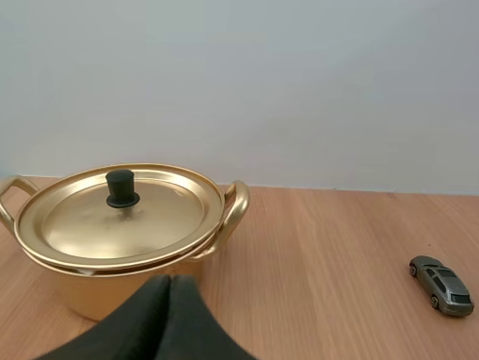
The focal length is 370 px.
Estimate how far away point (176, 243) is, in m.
0.257
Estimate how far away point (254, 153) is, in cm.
47.8
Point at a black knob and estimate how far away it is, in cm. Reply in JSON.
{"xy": [123, 196], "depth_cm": 29.5}
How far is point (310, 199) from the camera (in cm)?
46.9
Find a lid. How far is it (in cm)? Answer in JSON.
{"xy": [140, 217], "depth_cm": 28.5}
